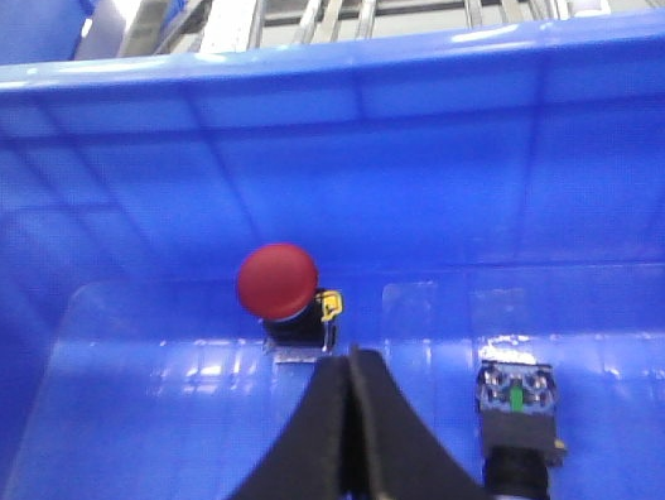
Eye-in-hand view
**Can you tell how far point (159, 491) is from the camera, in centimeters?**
approx. 31.1 centimeters

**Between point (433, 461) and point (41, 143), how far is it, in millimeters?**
approx. 252 millimeters

